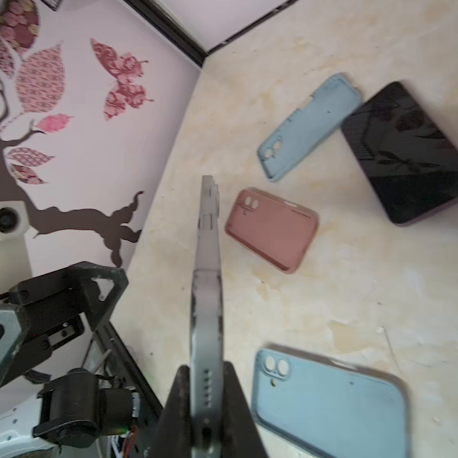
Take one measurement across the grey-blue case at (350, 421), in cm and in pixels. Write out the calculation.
Actual size ~ 15.0 cm
Edges: (253, 386), (409, 442)
Size in the image = sqrt((409 - 253)**2 + (442 - 386)**2) = 166 px
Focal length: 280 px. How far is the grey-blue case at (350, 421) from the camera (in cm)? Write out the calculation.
Depth = focal length * actual size / size in the image = 280 * 15.0 / 166 = 25.3 cm
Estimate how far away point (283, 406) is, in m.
0.291
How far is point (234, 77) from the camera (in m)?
0.598
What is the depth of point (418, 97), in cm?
28.6
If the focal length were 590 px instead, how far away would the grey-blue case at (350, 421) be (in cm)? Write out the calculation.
Depth = focal length * actual size / size in the image = 590 * 15.0 / 166 = 53.3 cm
